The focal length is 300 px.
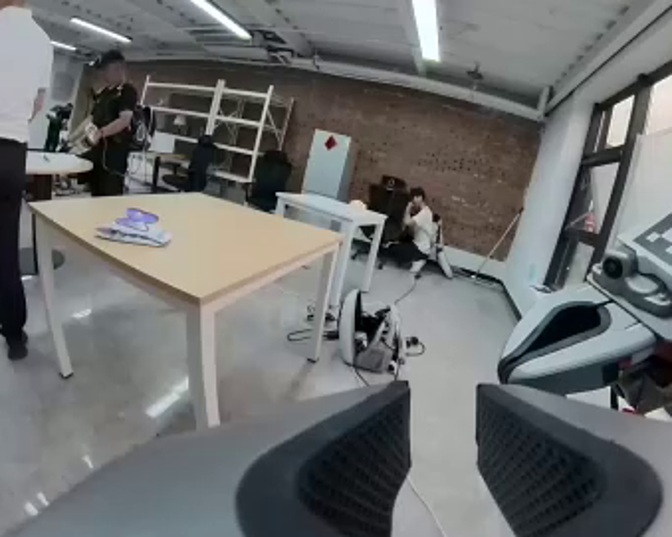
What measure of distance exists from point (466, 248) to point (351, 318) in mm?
3120

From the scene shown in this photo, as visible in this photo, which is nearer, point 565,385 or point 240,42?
point 565,385

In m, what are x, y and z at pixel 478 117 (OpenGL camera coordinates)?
(1.979, 2.244, -3.689)

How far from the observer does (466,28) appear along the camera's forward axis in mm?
2374

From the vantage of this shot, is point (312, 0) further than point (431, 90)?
No

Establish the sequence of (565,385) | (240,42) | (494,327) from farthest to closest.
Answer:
(240,42)
(494,327)
(565,385)

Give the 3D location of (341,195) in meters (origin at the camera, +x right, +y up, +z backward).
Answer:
(0.060, 1.062, -4.353)

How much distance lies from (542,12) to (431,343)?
3.059 meters

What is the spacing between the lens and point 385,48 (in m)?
3.609

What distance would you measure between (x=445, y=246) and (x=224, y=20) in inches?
169.18

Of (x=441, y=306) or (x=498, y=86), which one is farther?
(x=498, y=86)

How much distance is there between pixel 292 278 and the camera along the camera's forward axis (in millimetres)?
3004

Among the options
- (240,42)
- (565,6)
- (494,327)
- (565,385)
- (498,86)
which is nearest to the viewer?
(565,385)

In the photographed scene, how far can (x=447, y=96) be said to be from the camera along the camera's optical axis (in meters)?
3.790

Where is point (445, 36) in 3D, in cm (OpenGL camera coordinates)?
(107.1, 268.8, -269.7)

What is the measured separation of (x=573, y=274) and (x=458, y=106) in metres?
2.941

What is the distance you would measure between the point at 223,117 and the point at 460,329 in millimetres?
4636

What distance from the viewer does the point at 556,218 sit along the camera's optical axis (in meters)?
2.694

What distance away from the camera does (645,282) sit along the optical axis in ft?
0.424

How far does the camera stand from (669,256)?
0.370ft

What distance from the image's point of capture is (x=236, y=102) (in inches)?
197.63

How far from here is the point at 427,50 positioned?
2576 mm

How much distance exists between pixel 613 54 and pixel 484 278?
341.0 cm
